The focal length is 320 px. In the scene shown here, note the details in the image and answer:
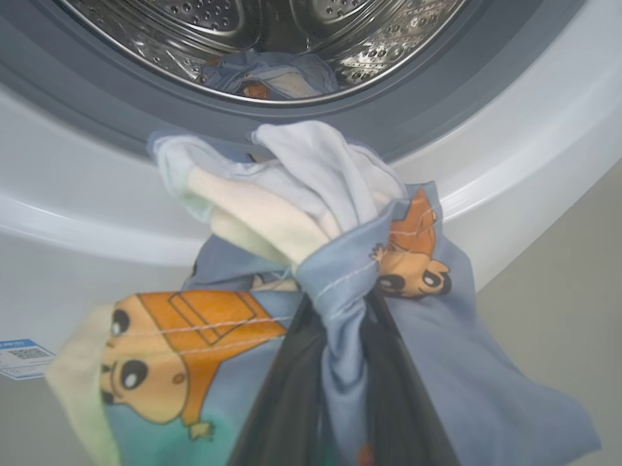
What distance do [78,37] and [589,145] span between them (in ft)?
1.14

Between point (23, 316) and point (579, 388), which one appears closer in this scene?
point (23, 316)

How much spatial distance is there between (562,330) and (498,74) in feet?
1.66

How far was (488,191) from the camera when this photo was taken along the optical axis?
25.0cm

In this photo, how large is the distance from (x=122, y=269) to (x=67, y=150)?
9.7 centimetres

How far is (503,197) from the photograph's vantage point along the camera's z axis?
254mm

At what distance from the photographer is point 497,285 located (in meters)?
0.52

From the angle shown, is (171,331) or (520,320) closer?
(171,331)

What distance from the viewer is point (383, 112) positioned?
215 millimetres

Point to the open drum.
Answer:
[196,26]

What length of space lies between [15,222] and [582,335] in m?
0.71

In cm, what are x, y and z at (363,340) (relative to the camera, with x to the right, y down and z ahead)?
(1.2, 2.5, 7.2)

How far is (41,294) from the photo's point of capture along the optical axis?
25.7cm

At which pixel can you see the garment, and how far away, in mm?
(261,221), 77 mm

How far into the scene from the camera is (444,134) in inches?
8.42

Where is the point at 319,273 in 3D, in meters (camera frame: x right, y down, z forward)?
(0.002, 0.010, 0.075)

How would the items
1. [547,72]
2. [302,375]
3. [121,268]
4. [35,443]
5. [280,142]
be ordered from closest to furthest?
1. [302,375]
2. [280,142]
3. [547,72]
4. [121,268]
5. [35,443]

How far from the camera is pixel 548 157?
0.734 ft

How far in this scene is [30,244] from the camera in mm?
207
